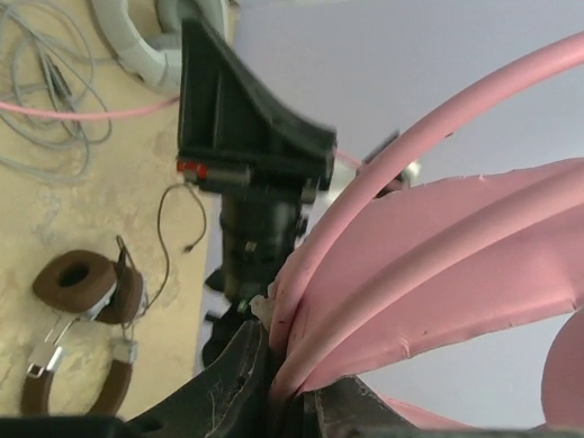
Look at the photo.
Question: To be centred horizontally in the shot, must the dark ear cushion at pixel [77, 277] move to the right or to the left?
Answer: right

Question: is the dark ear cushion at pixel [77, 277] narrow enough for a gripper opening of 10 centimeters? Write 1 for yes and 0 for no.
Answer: 1

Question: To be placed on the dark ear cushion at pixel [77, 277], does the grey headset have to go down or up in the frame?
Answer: down

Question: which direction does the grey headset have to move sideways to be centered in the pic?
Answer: right

